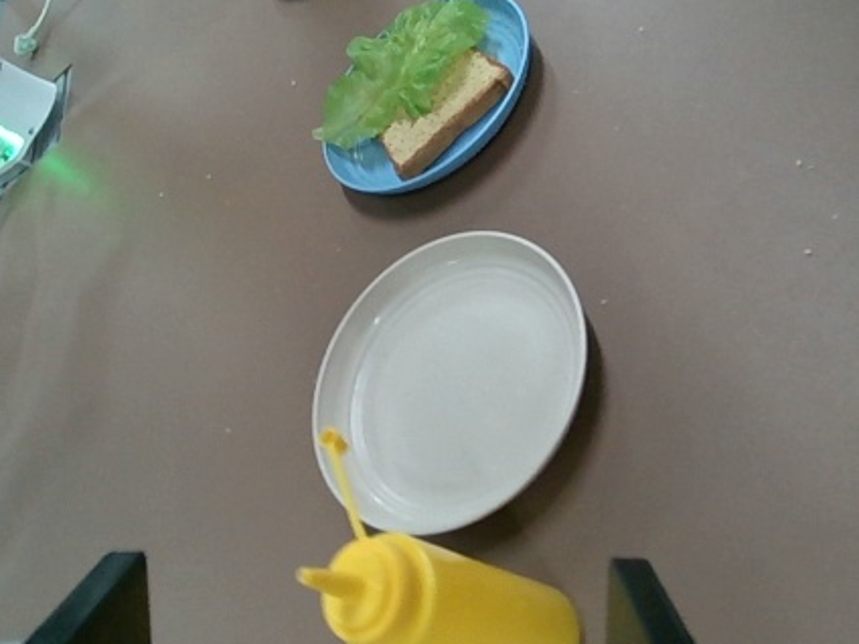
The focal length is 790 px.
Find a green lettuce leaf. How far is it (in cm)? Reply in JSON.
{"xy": [394, 77], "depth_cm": 63.9}
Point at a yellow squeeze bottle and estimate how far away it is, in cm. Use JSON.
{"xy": [406, 600], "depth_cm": 28.3}
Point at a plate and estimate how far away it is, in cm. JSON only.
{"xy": [452, 375], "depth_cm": 50.1}
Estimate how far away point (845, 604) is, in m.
0.33
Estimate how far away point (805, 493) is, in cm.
35.9
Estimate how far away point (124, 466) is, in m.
0.65
